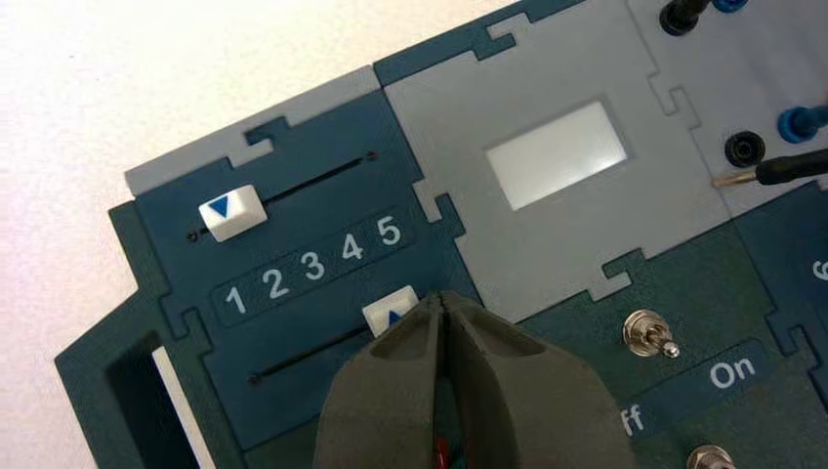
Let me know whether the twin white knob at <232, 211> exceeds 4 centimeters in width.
No.
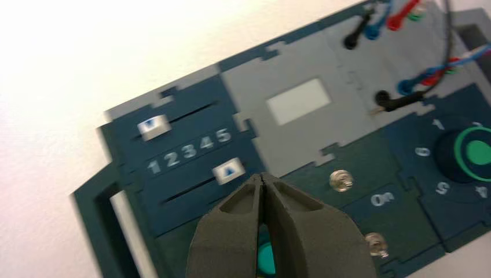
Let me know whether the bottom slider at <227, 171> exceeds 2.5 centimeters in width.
No.
